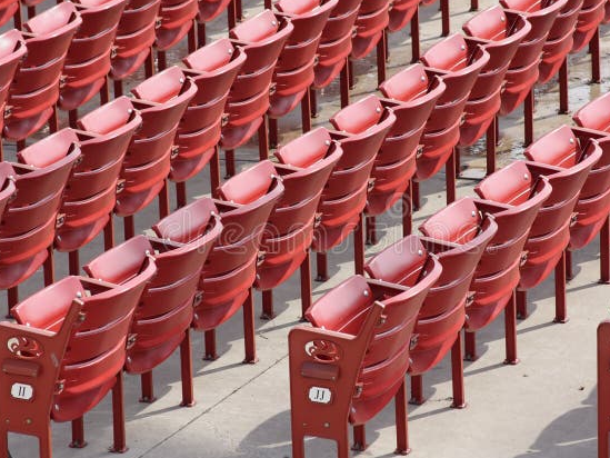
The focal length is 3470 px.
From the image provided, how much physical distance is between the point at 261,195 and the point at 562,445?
6.46ft

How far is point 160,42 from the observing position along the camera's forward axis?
16426 mm

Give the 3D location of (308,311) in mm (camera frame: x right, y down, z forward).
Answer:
(10, 252, 10563)

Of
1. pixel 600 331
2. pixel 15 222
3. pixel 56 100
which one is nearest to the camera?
pixel 600 331

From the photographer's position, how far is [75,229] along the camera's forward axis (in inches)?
505

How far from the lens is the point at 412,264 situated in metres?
11.2

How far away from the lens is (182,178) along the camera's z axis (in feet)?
45.9

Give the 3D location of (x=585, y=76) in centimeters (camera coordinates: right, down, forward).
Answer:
(142, -78, 1764)

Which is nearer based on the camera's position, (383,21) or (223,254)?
(223,254)

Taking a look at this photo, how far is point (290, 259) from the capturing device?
12462mm

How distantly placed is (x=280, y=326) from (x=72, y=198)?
0.93 metres

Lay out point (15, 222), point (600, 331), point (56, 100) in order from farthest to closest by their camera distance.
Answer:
point (56, 100), point (15, 222), point (600, 331)

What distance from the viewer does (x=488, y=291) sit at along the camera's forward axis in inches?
462

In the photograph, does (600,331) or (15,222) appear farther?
(15,222)

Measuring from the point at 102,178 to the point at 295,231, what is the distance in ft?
2.74

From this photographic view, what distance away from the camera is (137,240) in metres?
11.3

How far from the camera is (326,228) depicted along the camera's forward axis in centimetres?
1296

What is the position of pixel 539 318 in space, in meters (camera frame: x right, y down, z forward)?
(0.88, 0.34, 13.02)

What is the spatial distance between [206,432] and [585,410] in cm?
127

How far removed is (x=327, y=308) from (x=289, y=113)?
6.32m

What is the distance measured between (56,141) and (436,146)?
6.00 feet

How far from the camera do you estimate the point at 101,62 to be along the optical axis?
1526cm

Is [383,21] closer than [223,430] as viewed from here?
No
